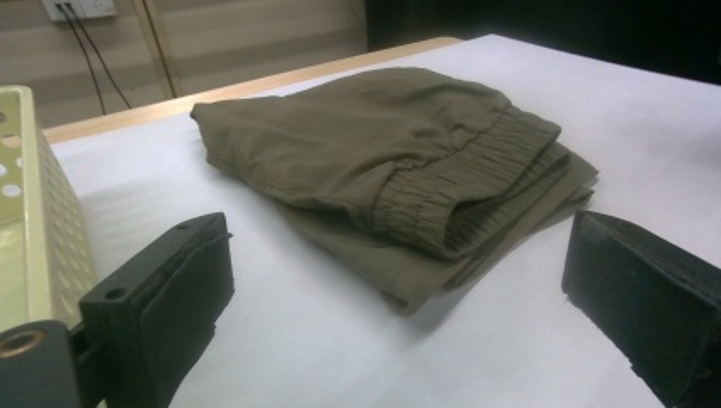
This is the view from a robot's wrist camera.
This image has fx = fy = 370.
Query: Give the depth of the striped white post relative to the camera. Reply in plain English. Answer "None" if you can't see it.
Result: None
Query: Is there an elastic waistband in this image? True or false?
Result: True
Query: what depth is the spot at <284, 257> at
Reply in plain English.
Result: The depth of the spot at <284, 257> is 8.8 inches.
